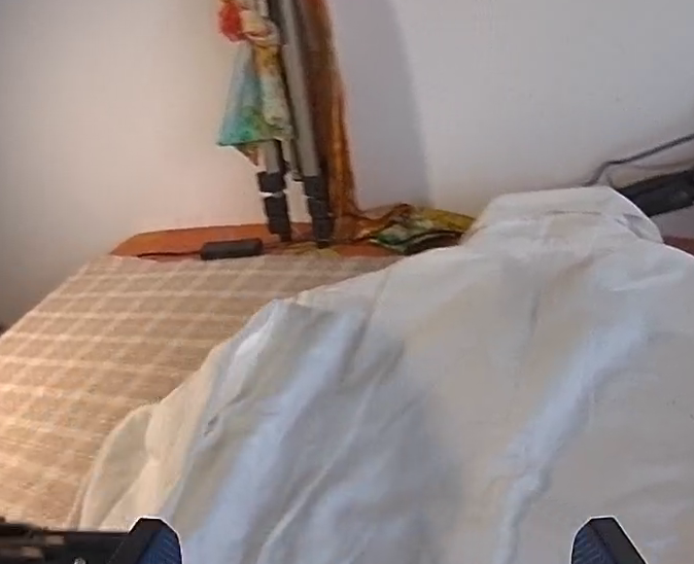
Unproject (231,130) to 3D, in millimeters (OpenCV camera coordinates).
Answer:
(-103, -136, 544)

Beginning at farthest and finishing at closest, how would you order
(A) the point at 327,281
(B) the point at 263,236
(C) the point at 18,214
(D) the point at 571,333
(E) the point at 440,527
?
1. (C) the point at 18,214
2. (B) the point at 263,236
3. (A) the point at 327,281
4. (D) the point at 571,333
5. (E) the point at 440,527

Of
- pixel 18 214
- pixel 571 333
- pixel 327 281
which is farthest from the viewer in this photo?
pixel 18 214

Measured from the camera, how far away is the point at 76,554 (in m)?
0.20

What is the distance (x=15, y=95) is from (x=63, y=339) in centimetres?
38.3

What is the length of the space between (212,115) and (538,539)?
51.4cm

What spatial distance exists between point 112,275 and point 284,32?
12.26 inches

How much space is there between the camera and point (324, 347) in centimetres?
41.6

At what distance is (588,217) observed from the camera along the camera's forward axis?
1.406ft

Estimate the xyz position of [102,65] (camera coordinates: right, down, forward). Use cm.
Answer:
(-27.1, -24.6, 63.9)

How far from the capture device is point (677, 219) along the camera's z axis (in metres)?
0.47

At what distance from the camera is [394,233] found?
56.4 centimetres

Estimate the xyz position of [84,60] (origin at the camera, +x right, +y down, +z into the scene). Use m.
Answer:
(-0.296, -0.257, 0.643)

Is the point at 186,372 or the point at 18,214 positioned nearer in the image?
the point at 186,372

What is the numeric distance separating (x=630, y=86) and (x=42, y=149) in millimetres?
679

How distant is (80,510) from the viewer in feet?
1.07

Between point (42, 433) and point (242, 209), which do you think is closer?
point (42, 433)

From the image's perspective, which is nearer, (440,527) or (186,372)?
(440,527)

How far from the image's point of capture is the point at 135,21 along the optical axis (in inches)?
23.42

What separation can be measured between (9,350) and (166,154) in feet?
0.88

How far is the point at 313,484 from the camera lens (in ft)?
1.02

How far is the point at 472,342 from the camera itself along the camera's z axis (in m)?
0.39

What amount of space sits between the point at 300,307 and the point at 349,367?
0.284 feet
